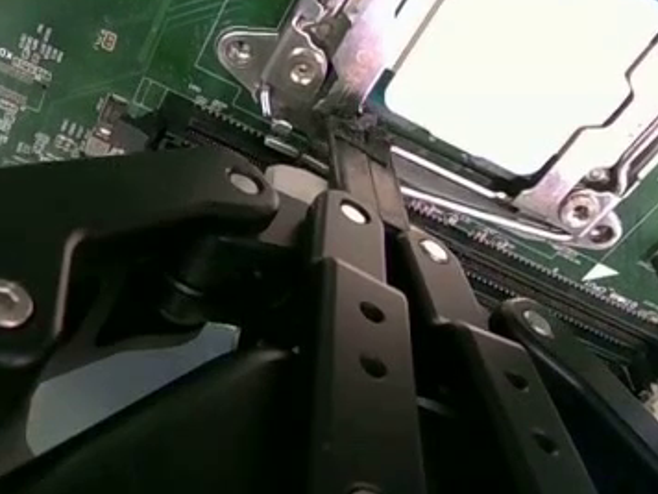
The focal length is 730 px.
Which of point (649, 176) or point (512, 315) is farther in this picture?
point (649, 176)

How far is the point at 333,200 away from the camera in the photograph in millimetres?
118

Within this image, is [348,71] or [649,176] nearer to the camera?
[348,71]

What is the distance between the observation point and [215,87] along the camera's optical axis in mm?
154

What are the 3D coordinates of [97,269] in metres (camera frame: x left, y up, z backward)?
(0.029, -0.003, -0.090)

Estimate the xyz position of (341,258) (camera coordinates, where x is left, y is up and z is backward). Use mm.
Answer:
(-2, -1, -104)

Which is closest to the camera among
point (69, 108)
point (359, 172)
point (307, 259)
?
point (307, 259)

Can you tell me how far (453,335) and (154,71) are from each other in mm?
88

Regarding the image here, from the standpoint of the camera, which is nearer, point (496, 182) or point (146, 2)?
point (146, 2)

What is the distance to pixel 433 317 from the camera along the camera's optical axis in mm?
108

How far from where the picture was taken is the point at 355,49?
14.0 centimetres

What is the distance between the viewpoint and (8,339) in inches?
2.65

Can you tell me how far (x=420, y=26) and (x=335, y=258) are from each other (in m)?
0.057

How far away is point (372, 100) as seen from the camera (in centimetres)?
14.9

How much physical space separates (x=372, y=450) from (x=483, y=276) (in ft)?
0.373

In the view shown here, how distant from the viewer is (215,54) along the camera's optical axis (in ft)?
0.490

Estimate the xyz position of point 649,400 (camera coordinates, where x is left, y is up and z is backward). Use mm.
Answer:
(-80, -38, -190)

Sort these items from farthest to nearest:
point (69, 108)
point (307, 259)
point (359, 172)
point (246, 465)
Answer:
point (69, 108)
point (359, 172)
point (307, 259)
point (246, 465)

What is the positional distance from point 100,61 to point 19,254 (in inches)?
3.37

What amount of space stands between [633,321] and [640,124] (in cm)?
6.0

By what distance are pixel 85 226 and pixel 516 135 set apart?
0.317 ft

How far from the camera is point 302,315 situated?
97mm

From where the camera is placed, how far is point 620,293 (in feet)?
0.617
